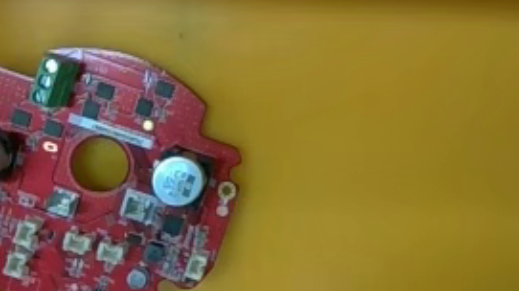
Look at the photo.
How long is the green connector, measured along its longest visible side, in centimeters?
1.7
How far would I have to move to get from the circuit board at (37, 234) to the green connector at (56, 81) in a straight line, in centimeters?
5.2
